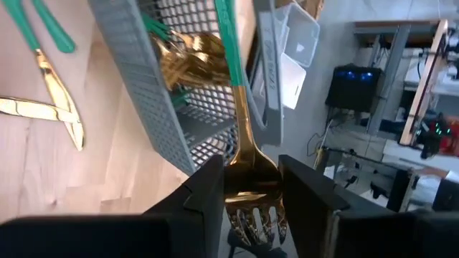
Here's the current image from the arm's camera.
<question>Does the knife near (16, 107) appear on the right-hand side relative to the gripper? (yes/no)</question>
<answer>No.</answer>
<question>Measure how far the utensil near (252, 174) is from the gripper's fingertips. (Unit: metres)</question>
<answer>About 0.007 metres.</answer>
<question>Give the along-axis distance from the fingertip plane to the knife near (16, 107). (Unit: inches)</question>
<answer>About 6.1 inches.</answer>
